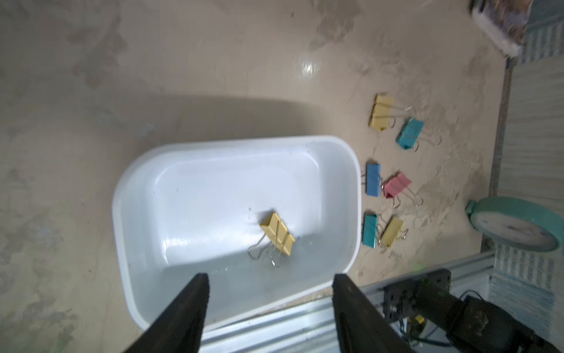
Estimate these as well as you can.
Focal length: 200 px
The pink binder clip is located 353 mm from the end effector's fingertips.
